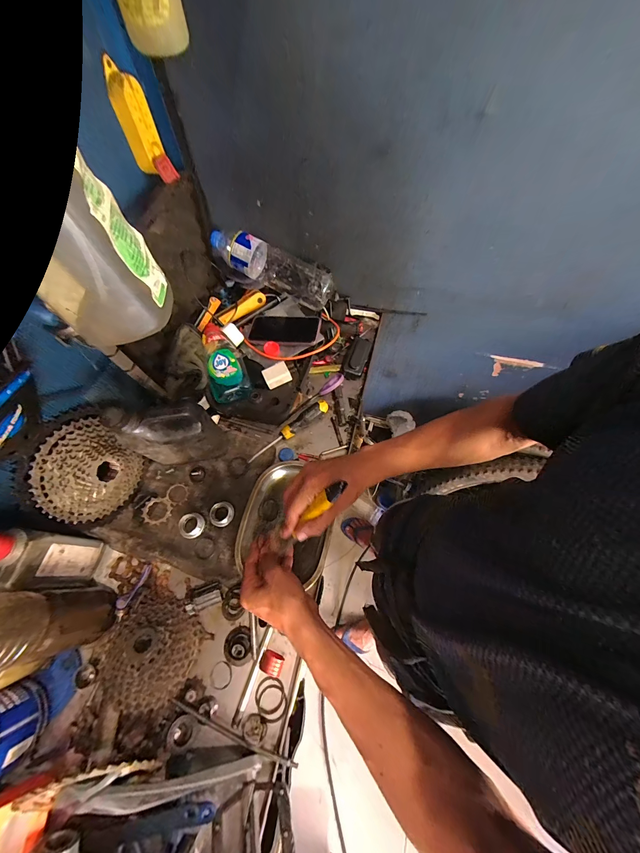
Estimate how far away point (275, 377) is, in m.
0.570
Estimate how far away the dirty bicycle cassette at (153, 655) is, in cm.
42.5
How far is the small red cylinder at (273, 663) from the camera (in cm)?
43.1
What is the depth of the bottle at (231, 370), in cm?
58.4
